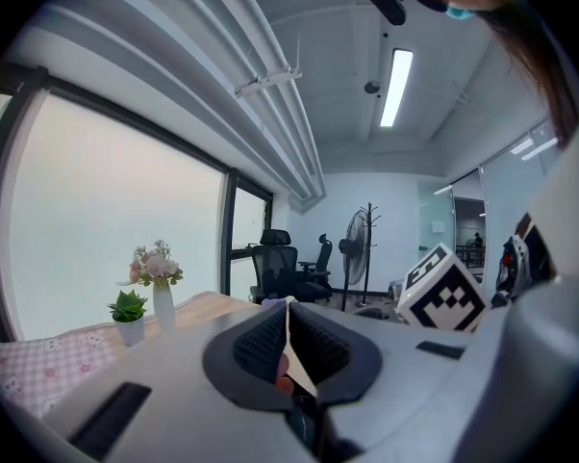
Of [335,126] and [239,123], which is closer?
[239,123]

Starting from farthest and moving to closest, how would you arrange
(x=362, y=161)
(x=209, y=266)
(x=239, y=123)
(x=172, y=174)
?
(x=362, y=161) > (x=209, y=266) > (x=239, y=123) > (x=172, y=174)

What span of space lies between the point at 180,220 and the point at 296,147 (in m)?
1.29

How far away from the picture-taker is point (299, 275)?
86.99 inches

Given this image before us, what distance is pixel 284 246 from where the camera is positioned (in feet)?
5.34

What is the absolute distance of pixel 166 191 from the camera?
84.4 cm

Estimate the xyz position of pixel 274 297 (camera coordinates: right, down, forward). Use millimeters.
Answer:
(-157, 710, 1464)

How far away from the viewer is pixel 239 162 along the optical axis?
127.4 cm

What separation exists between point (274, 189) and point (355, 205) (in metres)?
1.71

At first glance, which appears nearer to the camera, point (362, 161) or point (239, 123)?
point (239, 123)

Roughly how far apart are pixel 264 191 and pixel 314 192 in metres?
1.18

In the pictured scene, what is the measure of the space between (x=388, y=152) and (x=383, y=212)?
1.38 metres

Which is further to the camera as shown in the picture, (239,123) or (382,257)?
(382,257)

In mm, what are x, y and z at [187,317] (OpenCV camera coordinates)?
(-451, 381, 507)

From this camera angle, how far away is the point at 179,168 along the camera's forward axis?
3.003 feet

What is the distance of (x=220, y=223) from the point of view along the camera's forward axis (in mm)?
1375

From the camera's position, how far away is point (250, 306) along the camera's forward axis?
0.70 meters

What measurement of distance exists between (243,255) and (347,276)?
4.081ft

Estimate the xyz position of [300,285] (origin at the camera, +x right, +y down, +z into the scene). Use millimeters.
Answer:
(124, 601, 1559)

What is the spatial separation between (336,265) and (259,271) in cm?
188.2

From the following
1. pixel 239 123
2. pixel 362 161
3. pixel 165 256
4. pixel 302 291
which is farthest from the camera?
pixel 362 161

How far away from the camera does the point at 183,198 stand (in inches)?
38.85

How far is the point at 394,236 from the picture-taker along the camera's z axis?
2.50 m
